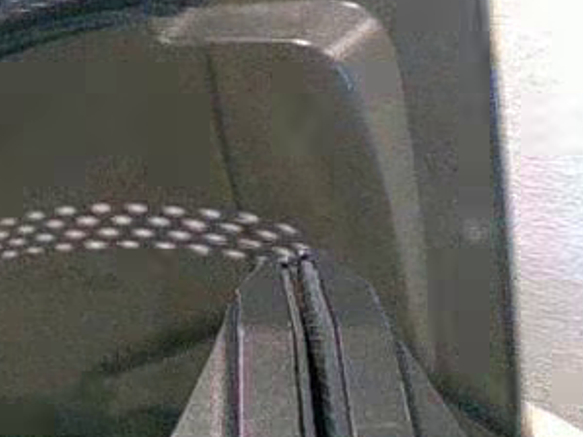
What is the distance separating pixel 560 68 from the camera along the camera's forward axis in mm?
473

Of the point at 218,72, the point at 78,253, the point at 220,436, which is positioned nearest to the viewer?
the point at 220,436

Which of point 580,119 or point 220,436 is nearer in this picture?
point 220,436

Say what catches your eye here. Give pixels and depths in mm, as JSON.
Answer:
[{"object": "open lid", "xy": [171, 166], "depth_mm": 391}]

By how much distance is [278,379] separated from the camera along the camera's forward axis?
0.081 m

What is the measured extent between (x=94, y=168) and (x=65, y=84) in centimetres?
4.9

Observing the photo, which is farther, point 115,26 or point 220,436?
point 115,26

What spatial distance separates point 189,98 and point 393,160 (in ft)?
0.356

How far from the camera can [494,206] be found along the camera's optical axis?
1.037 ft

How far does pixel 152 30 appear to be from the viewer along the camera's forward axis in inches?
15.00

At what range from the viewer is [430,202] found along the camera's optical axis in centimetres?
32.6

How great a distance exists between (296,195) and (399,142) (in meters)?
0.055

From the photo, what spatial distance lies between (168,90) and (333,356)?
0.315 m

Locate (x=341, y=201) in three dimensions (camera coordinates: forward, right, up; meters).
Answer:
(0.346, 0.021, 0.008)

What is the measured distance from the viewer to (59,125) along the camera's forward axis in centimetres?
42.4

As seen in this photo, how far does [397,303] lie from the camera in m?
0.340

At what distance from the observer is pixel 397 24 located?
321 mm

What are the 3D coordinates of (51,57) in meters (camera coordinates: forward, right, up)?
(0.417, -0.132, 0.089)
